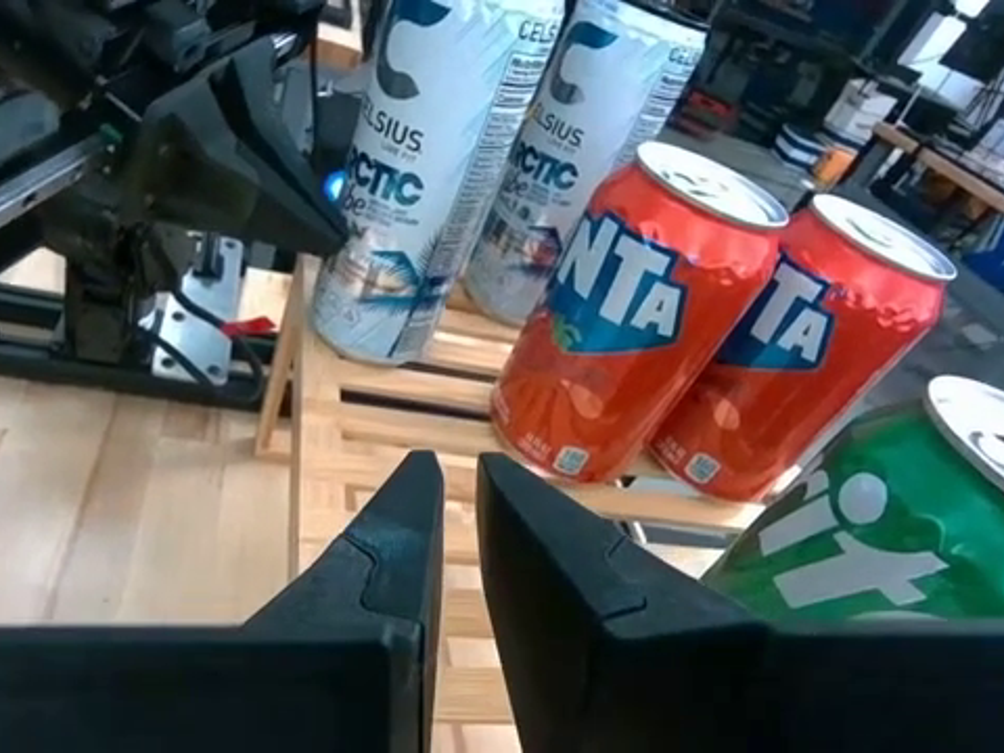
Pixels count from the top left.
If this photo were printed on thin paper and viewed through the back against a light, would the red can seen at (670, 258) appear to the right or left of the Sprite can seen at (925, 530)? -> right
Suppose the red can seen at (670, 258) and a cup placed at the exact middle of the image trade positions. Which way does the red can seen at (670, 258) travel, right or left? -> left
If paint floods the photo upward from the bottom, does the red can seen at (670, 258) stay clear of it longer than the Sprite can seen at (925, 530)? -> yes
Suppose the gripper picks items starting from the bottom of the frame and working up. Which of the red can seen at (670, 258) or the Sprite can seen at (925, 530) does it pick second? -> the red can
Would it be incorrect to say the red can seen at (670, 258) sits farther from the lens than the Sprite can seen at (925, 530)? -> no
